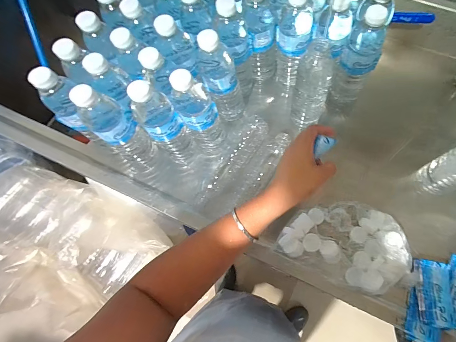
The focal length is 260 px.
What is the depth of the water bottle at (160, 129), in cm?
45.3
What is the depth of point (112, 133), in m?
0.415
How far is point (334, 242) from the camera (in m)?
0.442
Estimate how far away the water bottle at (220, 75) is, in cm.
47.9
